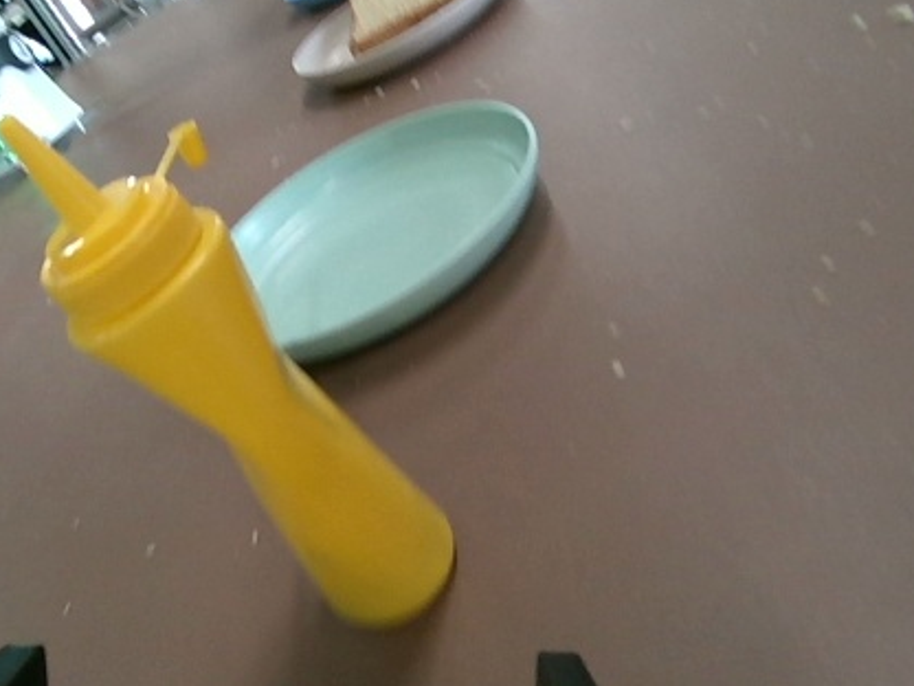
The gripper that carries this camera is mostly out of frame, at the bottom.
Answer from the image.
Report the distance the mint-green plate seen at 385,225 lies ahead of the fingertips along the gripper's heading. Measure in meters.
0.309 m
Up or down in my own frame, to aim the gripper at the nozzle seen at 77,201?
up
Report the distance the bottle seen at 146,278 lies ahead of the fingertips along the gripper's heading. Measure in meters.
0.046 m
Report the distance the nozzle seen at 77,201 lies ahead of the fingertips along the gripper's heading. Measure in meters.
0.048 m
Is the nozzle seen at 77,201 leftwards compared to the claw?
yes
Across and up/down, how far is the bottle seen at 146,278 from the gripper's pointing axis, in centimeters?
3.8 cm left; 7.4 cm up
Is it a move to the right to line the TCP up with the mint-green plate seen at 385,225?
yes
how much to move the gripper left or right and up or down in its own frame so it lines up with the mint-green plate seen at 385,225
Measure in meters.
0.030 m right; 0.097 m up
